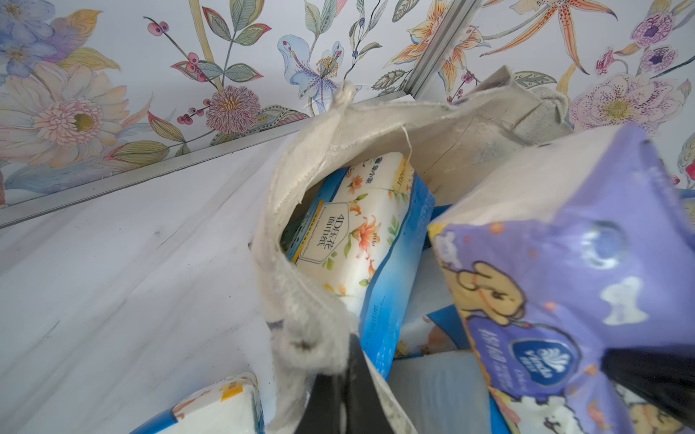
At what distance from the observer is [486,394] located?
0.115 m

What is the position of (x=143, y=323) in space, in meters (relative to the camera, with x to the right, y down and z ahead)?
(-0.226, 0.119, 0.275)

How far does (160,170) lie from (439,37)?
1.972 ft

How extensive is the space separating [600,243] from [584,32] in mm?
536

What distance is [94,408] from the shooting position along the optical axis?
23.8 cm

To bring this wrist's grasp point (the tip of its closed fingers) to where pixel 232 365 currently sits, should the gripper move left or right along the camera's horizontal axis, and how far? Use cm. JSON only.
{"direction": "left", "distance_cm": 13.0}

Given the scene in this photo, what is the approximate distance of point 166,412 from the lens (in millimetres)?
172

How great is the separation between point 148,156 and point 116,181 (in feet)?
0.165

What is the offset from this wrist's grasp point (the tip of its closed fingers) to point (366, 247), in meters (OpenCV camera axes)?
(0.011, -0.033, 0.030)

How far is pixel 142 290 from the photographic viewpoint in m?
0.287

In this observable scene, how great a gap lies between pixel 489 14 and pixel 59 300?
777mm

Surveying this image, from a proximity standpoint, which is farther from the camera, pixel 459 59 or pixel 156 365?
pixel 459 59

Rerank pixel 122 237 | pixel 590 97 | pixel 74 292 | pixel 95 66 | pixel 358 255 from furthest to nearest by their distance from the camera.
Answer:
pixel 590 97 → pixel 122 237 → pixel 74 292 → pixel 95 66 → pixel 358 255

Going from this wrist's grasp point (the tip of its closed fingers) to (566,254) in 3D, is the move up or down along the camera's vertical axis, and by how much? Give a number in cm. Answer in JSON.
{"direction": "up", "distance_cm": 3.9}

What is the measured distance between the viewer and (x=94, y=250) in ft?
0.948

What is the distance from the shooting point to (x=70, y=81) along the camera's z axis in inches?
9.61

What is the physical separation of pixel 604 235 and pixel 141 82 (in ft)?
1.325

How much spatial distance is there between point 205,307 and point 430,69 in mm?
652

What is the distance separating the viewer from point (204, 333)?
0.289 m

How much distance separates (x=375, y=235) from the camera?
0.421 feet

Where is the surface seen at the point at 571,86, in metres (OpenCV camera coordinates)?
(0.401, -0.207, 0.431)

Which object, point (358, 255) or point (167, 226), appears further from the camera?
point (167, 226)

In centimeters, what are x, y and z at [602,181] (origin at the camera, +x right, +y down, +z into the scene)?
(7.9, -0.9, 7.5)

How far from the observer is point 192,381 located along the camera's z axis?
0.269 metres

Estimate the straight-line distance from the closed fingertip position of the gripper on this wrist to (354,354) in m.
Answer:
0.014

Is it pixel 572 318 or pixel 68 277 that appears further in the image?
pixel 68 277

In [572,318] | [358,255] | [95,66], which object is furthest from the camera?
[95,66]
